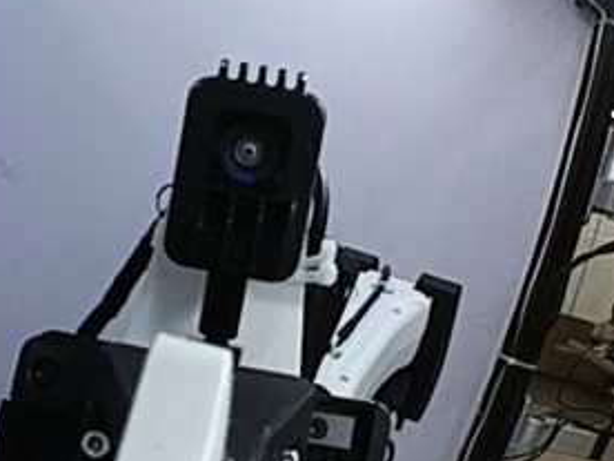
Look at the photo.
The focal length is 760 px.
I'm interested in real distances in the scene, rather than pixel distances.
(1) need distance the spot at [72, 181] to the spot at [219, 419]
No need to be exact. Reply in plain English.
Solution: The straight-line distance between the spot at [72, 181] and the spot at [219, 419] is 23 in.
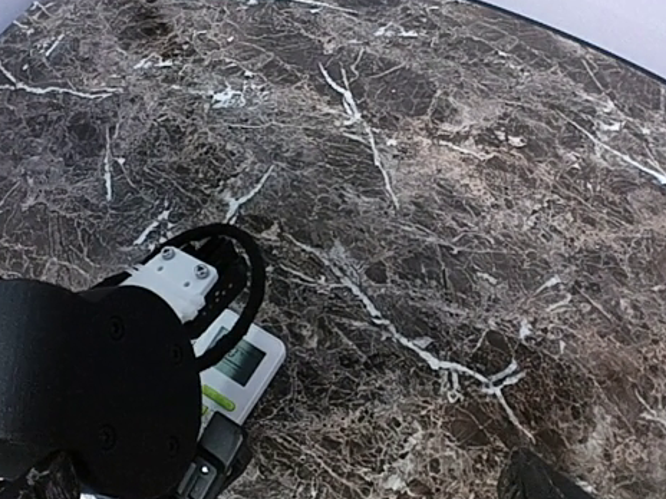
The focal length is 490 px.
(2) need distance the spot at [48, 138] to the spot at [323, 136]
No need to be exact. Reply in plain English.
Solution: The straight-line distance between the spot at [48, 138] and the spot at [323, 136] is 11 in.
